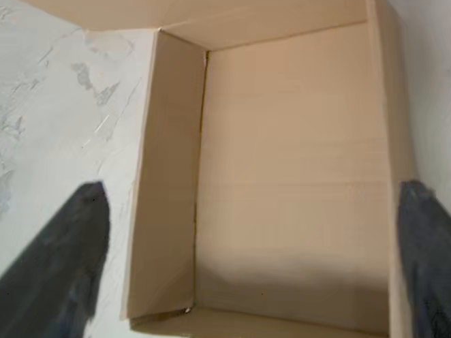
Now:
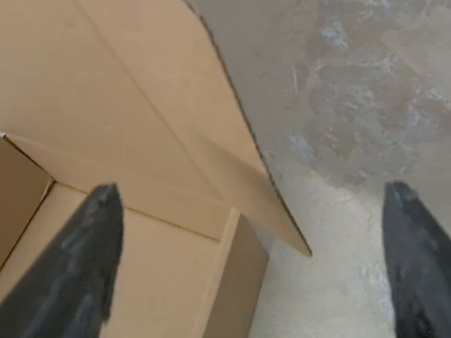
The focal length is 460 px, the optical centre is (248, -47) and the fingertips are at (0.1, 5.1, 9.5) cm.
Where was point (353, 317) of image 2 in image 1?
out of view
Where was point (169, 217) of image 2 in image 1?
[312, 25]
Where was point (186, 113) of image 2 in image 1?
out of view
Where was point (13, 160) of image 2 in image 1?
[175, 45]
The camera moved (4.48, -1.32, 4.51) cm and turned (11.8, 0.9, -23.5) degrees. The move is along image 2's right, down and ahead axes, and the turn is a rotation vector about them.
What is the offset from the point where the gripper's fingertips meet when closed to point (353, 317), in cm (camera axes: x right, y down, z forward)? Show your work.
Same point in image 1: out of view, so can't triangulate
Estimated depth ≈ 19.7 cm
Right of the camera ≈ 4.5 cm
Down from the camera ≈ 14.6 cm
From the fingertips = (right, down, depth) - fingertips = (4.5, 14.6, 19.7) - (0.1, 5.1, 9.5) = (4.4, 9.5, 10.2) cm
Is that point where the fingertips would close? no
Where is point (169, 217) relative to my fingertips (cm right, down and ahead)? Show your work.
Same point in image 1: (312, 25)
Lens distortion: small
Without the rotation = (312, 25) rotated by (-11.8, -0.9, 23.5) degrees = (253, 144)
Parallax in x = 253 - 169 = 84 px
Pixels from centre = 253 - 248 = 5 px
Depth = (focal length · move right - pixels from centre · move ahead) / parallax = (460 · 4.48 - 5 · 4.51) / 84 = (2060.8 - 22.55) / 84 = 2038.25 / 84 = 24.3 cm
Right of the camera ≈ -4.2 cm
Down from the camera ≈ 13.0 cm
From the fingertips = (right, down, depth) - fingertips = (-4.2, 13.0, 24.3) - (0.1, 5.1, 9.5) = (-4.3, 7.9, 14.8) cm
Is that point where the fingertips would close? no
